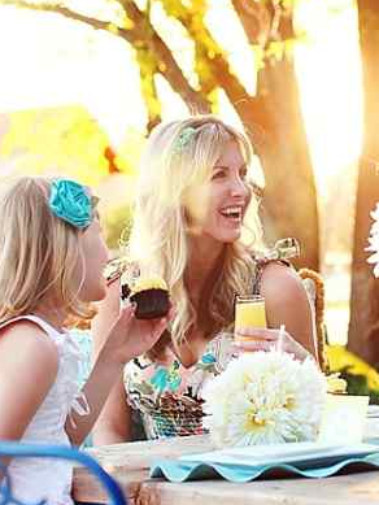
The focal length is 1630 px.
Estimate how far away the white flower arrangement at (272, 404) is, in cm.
279.1
